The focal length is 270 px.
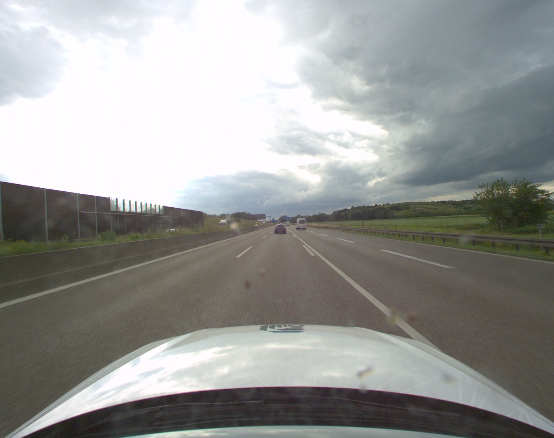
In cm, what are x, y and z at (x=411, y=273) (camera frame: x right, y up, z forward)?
(397, -157, 798)

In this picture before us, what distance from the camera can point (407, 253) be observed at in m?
12.6

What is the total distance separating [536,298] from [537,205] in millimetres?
47469

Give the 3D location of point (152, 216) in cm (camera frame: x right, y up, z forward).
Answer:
(-2608, 56, 5708)

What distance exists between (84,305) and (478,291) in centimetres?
822

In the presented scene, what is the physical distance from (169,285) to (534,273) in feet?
32.2

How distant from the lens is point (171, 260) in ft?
41.3

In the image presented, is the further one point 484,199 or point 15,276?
point 484,199

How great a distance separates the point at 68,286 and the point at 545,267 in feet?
45.3

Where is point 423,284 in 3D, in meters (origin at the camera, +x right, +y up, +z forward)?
(3.55, -1.56, 6.57)

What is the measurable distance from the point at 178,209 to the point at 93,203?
3256 cm

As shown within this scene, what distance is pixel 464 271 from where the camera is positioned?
26.2 feet

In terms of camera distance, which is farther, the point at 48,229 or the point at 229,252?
the point at 48,229

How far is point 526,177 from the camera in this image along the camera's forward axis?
4157 cm

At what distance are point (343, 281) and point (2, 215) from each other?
34.9 metres

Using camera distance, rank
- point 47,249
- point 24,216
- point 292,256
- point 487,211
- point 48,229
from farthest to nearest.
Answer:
1. point 487,211
2. point 48,229
3. point 24,216
4. point 292,256
5. point 47,249

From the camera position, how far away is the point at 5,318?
474cm

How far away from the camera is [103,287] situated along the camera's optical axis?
706 cm

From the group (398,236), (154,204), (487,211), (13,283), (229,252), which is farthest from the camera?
(154,204)

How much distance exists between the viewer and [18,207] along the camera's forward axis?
28414 millimetres

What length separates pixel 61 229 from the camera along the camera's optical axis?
33.8m

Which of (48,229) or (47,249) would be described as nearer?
(47,249)

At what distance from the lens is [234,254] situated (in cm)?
1410
